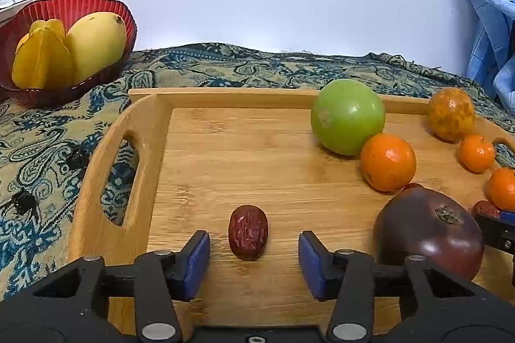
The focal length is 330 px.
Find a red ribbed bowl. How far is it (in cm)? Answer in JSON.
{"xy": [72, 7], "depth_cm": 41.6}
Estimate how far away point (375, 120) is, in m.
0.231
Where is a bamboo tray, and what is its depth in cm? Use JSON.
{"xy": [215, 150], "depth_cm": 25.3}
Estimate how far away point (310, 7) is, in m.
0.592
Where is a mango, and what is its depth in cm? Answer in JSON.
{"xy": [96, 40], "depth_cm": 33.4}
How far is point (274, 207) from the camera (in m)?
0.209
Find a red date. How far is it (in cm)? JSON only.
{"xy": [249, 221], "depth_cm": 17.4}
